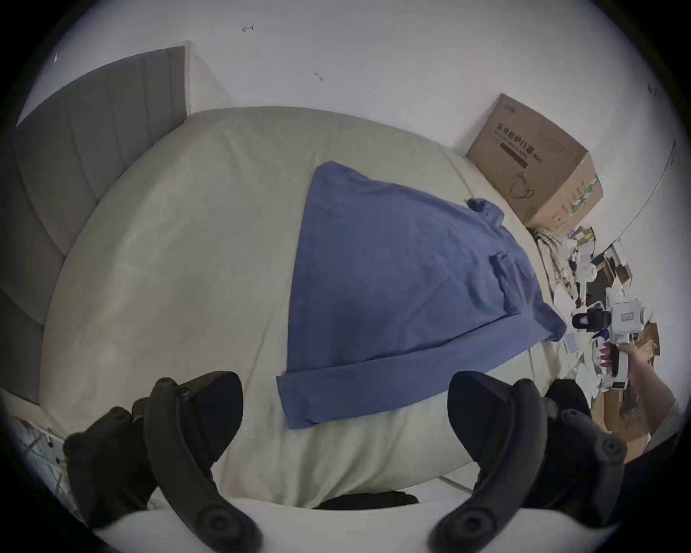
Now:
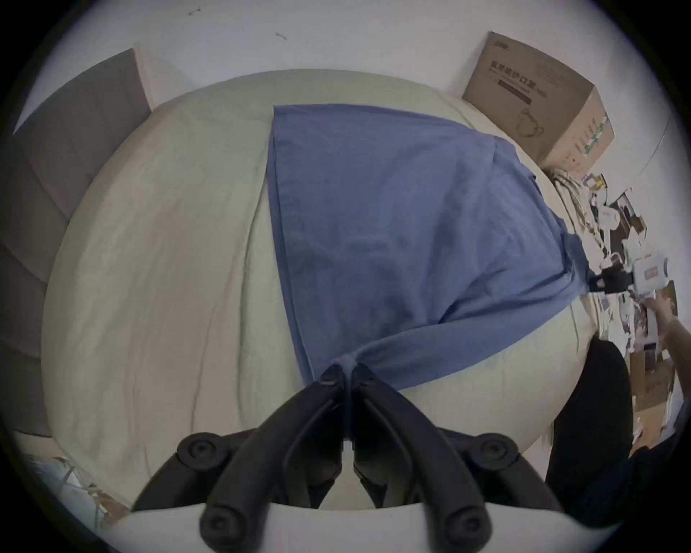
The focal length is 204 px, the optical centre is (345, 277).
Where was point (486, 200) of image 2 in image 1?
[467, 260]
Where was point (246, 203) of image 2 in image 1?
[293, 244]
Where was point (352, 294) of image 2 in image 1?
[366, 322]
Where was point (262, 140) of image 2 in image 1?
[302, 189]
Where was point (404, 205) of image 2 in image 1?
[405, 262]
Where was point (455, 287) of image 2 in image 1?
[434, 324]
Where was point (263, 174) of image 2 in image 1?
[306, 222]
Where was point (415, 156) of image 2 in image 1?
[418, 222]
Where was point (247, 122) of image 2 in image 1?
[287, 165]
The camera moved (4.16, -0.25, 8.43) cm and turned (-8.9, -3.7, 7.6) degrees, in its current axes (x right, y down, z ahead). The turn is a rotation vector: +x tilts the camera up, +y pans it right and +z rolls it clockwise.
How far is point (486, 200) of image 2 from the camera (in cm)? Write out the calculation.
In image 1: (467, 260)
Lens distortion: too large to triangulate
Estimated depth ≈ 25.7 cm
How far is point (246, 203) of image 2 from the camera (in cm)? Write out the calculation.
In image 1: (293, 244)
Lens distortion: too large to triangulate
Estimated depth ≈ 19.4 cm
